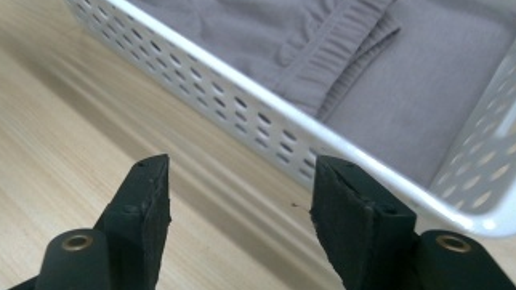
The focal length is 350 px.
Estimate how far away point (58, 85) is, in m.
0.254
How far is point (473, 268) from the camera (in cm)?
6.0
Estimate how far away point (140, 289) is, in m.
0.075
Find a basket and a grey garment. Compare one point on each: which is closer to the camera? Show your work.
Basket: pixel (486, 194), depth ≈ 13.6 cm
Grey garment: pixel (401, 114), depth ≈ 22.0 cm
Comparison: 13.6 < 22.0
Answer: basket
